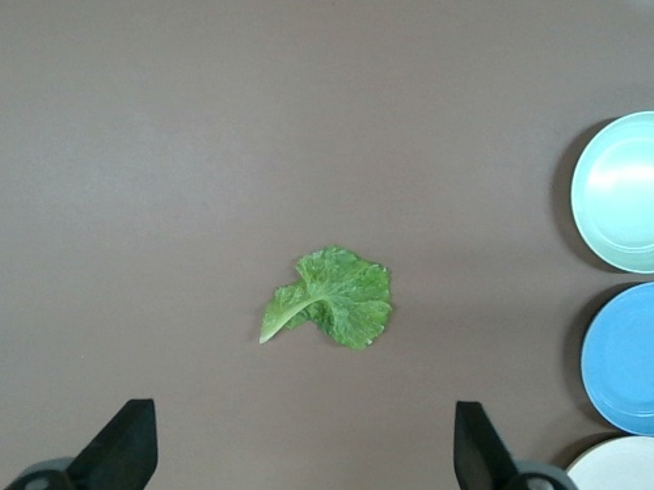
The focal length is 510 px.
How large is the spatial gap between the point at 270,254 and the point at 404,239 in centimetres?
16.8

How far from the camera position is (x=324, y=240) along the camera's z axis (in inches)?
25.00

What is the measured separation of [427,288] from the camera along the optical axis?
0.64m

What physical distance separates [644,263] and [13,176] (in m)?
0.79

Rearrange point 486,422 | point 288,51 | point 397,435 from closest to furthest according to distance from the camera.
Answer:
point 486,422, point 288,51, point 397,435

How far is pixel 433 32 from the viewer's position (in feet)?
2.02

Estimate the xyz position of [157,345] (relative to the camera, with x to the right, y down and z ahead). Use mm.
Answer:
(-212, 126, 641)

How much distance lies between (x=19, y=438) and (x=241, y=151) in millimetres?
459

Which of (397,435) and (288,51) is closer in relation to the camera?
(288,51)

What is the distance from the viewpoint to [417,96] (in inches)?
24.53

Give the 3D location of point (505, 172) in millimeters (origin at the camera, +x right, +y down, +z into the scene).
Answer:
(224, -91, 632)

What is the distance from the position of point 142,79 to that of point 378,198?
32.2cm

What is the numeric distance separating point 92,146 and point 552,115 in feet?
1.87

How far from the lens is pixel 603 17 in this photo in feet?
2.03

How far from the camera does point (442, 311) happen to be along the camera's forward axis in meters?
0.64

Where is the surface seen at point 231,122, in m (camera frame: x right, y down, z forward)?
(-0.117, -0.150, 0.621)

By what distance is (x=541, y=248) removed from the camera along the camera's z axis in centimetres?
64.0

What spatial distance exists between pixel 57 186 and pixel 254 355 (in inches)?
12.59

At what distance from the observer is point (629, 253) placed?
2.056 feet

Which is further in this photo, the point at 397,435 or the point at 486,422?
the point at 397,435

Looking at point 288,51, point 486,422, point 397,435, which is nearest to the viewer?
point 486,422

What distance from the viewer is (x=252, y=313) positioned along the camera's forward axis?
0.64 m
